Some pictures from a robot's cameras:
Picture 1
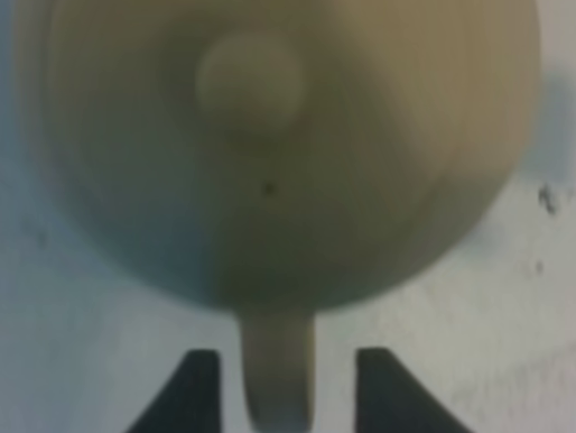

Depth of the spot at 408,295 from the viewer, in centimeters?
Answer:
Around 17.9 centimetres.
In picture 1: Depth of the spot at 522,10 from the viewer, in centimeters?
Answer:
That's 15.2 centimetres.
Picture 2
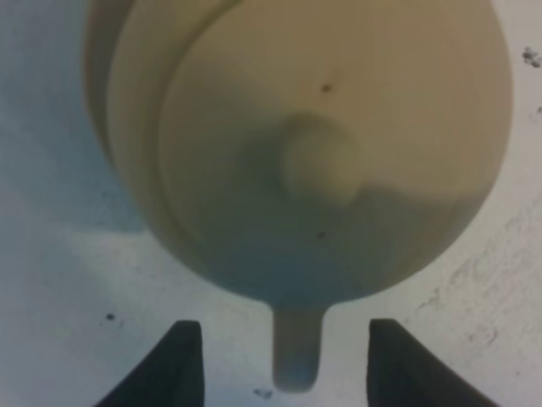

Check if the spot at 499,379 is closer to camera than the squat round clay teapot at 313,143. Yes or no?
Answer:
no
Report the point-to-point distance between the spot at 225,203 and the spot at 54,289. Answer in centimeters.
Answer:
It comes to 11.1 centimetres.
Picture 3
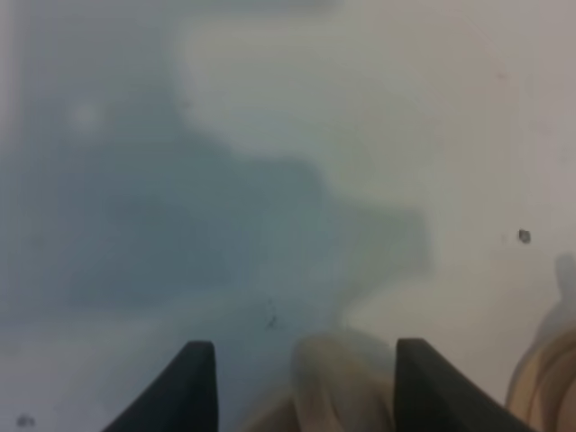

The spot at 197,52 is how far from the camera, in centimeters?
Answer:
Approximately 19.1 centimetres.
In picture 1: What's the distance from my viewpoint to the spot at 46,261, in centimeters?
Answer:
17.6 centimetres or so.
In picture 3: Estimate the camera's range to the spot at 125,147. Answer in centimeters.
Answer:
Estimated at 18.2 centimetres.
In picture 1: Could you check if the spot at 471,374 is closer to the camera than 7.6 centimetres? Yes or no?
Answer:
no
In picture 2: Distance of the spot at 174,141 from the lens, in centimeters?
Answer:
I'd say 9.6 centimetres.
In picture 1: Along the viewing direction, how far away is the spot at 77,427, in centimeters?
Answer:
That's 18.9 centimetres.
